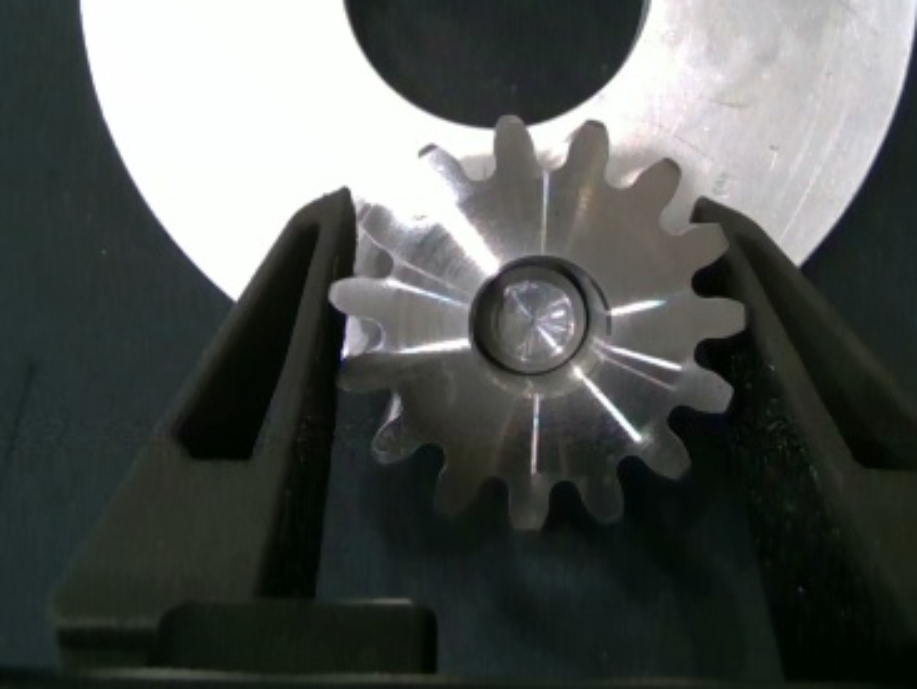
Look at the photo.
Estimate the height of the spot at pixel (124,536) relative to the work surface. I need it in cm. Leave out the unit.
7.3
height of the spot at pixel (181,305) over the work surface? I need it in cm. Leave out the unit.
0.0
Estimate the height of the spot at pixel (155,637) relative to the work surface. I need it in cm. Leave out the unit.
8.0
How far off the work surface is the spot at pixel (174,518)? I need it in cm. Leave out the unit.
7.2
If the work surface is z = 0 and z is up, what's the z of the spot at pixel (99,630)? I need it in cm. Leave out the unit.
7.9
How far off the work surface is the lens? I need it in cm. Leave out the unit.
14.2
